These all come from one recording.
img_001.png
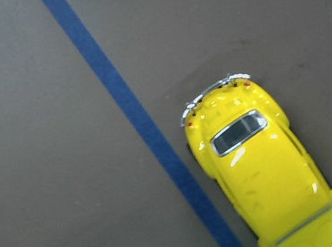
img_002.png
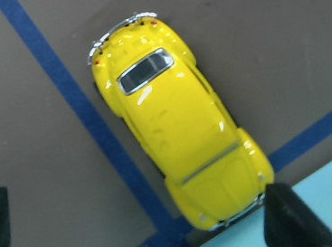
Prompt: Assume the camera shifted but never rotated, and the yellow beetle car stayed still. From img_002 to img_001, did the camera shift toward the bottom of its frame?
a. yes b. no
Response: b

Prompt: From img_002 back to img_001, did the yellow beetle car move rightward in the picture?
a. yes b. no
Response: a

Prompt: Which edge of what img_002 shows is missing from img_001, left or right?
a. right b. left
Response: a

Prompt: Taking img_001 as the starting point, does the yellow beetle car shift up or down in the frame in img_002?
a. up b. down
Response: a

